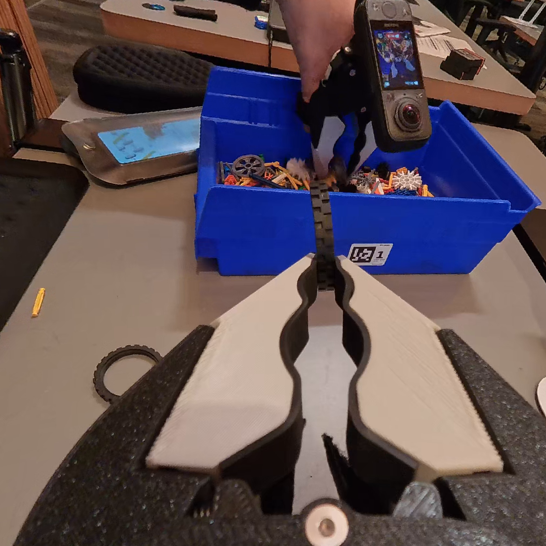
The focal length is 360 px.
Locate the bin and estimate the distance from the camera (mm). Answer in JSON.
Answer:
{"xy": [271, 233], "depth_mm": 297}

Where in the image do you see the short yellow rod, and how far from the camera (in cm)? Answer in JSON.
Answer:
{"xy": [38, 302], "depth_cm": 30.3}

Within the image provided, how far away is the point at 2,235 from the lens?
325 millimetres

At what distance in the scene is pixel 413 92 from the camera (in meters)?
0.27

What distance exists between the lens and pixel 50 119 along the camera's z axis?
1.595 ft

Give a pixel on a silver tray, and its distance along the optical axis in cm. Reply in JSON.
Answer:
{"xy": [140, 140], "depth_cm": 44.7}

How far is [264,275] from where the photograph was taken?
1.125 feet

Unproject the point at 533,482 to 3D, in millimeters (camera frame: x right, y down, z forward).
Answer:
(44, 35, 52)

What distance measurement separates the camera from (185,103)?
1.703 ft

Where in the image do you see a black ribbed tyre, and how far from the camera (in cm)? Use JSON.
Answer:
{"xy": [322, 219], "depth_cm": 13.5}

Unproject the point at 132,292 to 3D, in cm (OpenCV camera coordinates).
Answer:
(-10.9, 1.8, 32.0)

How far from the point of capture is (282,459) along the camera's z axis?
0.07 m

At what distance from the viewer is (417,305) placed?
332mm

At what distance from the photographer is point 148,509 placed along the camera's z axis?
5.8cm
